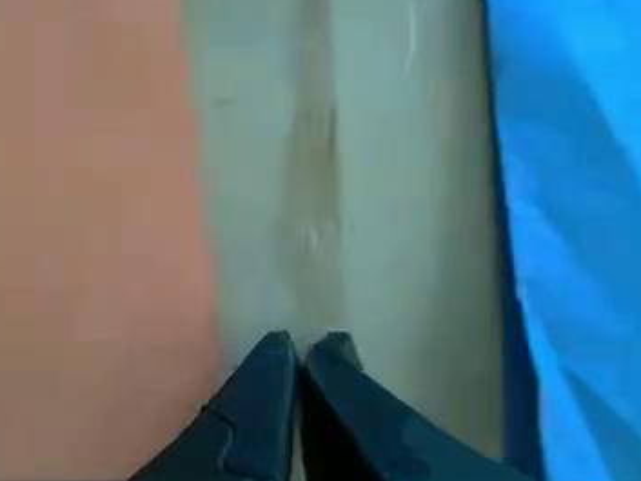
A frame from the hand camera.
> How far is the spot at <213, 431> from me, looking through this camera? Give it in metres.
0.067 m
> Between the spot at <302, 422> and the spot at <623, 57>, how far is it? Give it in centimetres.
10.8 cm
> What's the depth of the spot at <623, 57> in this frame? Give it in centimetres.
14.0 cm
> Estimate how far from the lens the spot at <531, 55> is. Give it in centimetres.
13.7 cm
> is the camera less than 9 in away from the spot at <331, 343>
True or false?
True
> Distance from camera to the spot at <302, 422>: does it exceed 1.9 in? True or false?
True
